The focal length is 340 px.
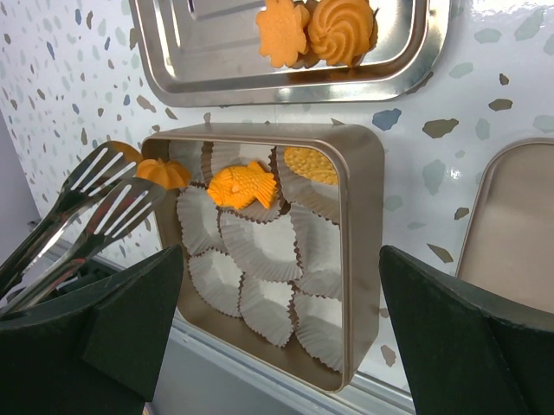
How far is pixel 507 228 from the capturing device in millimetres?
192

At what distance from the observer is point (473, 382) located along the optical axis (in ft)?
0.251

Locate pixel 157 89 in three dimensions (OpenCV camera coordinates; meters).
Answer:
(-0.115, -0.113, 0.310)

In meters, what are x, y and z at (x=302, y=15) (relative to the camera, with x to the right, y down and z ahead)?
(0.011, -0.118, 0.202)

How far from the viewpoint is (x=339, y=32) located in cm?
19.7

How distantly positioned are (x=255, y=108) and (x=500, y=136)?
170 mm

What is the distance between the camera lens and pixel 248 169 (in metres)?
0.271

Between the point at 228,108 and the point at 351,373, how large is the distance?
0.226 meters

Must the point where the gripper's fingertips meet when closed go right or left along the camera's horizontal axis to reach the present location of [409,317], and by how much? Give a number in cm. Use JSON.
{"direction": "right", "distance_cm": 4.4}

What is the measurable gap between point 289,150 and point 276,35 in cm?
7.6

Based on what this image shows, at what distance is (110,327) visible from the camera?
0.087 meters

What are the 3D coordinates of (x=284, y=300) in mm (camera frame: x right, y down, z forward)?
(0, 82, 319)

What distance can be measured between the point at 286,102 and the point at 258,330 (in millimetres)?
199

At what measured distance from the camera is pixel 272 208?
0.876 feet

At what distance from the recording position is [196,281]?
1.146 feet

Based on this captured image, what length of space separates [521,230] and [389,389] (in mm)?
178

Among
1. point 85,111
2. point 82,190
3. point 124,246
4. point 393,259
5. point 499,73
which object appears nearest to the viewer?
point 393,259

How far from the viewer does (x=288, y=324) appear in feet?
1.011

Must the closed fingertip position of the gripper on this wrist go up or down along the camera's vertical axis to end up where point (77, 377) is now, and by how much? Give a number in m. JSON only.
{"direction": "down", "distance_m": 0.018}

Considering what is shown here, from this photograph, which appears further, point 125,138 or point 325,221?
point 125,138

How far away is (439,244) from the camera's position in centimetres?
22.0

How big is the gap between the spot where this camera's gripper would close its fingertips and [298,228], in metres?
0.103

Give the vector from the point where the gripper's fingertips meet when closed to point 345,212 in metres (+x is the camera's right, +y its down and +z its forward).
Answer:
(0.036, -0.018, 0.040)

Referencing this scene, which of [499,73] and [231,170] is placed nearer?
[499,73]

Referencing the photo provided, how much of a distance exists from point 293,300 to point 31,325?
226mm

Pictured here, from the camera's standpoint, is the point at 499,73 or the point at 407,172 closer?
the point at 499,73

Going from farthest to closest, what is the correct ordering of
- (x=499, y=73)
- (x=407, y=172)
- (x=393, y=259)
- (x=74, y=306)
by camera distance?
(x=407, y=172) → (x=499, y=73) → (x=393, y=259) → (x=74, y=306)
